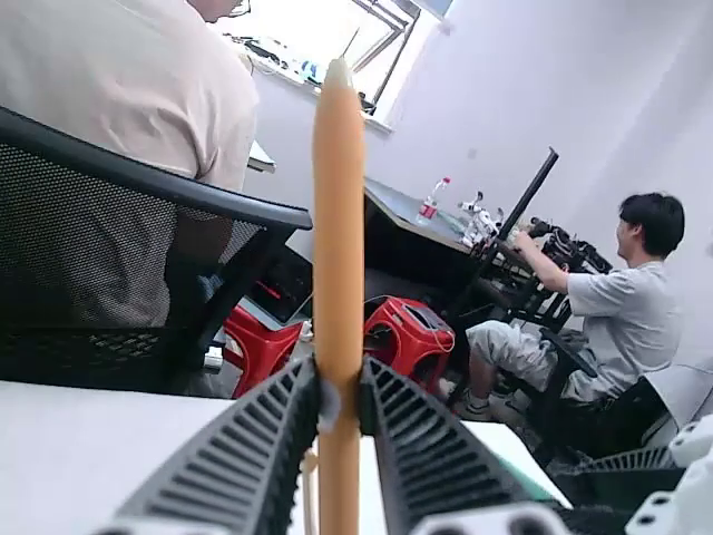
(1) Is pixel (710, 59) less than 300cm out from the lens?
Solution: yes
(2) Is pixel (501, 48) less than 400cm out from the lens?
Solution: yes
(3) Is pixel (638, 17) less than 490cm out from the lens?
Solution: yes
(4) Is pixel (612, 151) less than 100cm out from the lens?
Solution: no
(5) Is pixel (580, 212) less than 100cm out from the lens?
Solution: no
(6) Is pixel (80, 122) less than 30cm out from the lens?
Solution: no
